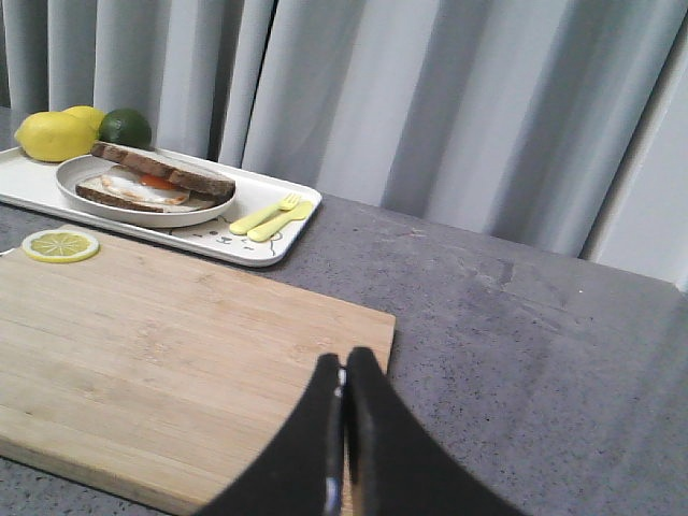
> Please tell me the depth of the point at (290, 69) as seen from the camera. In cm, please. Round it.
76 cm.
> Could you estimate how far the point at (542, 475) is from the camera? In cm, please. Round it.
36 cm.
> For this image, determine the depth of the point at (105, 48). In cm, please. Round it.
80 cm.
